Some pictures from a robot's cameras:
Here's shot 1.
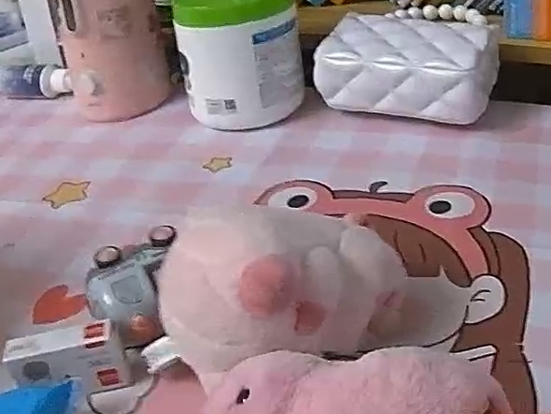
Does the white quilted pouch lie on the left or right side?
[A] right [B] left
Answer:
[A]
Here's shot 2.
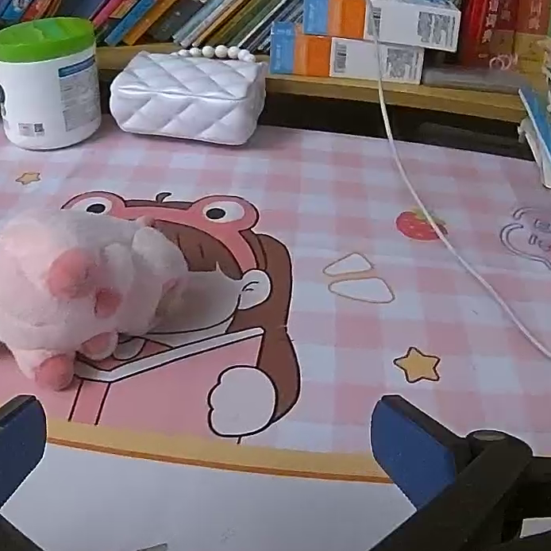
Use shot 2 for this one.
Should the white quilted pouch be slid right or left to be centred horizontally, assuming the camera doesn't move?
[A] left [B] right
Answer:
[B]
